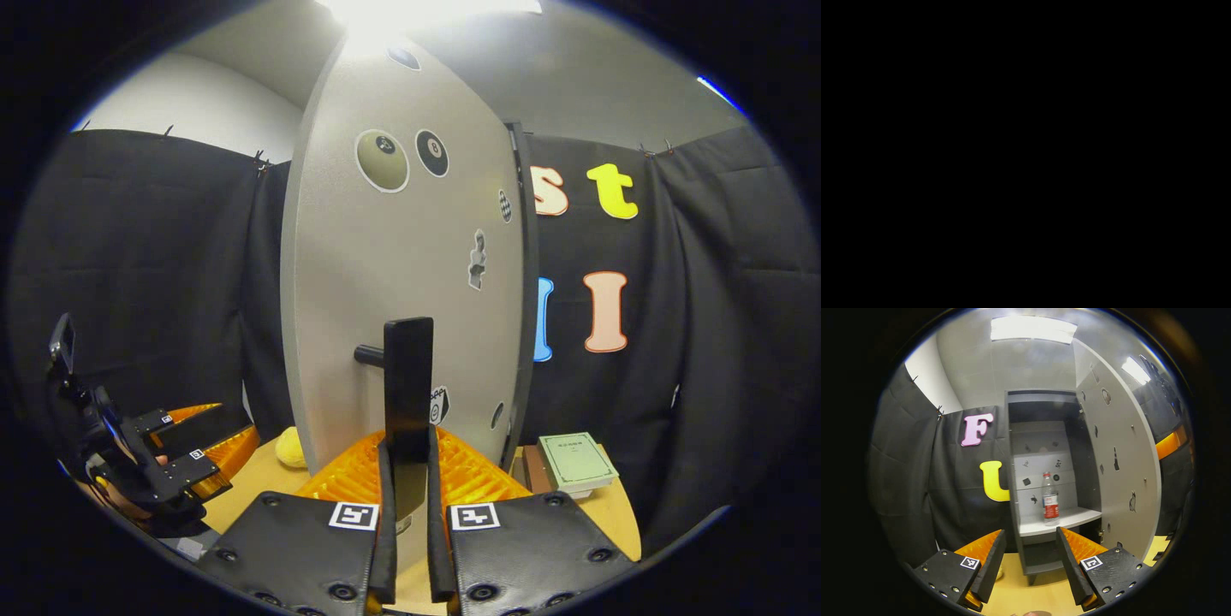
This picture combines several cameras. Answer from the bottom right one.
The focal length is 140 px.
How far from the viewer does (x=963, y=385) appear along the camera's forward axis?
2178mm

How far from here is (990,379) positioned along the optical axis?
2104 millimetres

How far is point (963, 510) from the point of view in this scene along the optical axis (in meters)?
0.866

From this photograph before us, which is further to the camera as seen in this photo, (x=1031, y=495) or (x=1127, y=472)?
(x=1031, y=495)

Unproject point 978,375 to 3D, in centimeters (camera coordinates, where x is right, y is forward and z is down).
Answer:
(-93.6, 197.3, -187.3)

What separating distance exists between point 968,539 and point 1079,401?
124.1 centimetres

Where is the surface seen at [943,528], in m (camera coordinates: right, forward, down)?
(-0.658, 0.804, 0.593)

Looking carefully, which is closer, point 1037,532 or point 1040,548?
point 1037,532

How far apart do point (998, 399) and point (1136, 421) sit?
305.7cm

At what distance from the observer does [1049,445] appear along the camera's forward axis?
2.648 ft

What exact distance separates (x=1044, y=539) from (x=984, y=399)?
3.149 m

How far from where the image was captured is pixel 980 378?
81.14 inches

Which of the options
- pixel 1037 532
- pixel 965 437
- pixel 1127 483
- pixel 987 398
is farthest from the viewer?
pixel 987 398

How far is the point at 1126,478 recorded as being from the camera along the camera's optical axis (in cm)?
32.5

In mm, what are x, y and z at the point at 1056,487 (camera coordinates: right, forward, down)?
(170, 743, 163)

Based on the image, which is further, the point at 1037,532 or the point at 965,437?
the point at 965,437

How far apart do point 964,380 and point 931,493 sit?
2483 mm

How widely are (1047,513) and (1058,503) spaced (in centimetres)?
28.4

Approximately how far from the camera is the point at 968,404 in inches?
111.88

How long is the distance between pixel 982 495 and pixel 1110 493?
2.650 feet

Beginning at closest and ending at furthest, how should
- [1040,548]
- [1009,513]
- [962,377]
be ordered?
[1040,548] → [1009,513] → [962,377]

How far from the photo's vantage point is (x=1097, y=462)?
50.2 cm

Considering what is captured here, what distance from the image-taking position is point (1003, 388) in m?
2.410
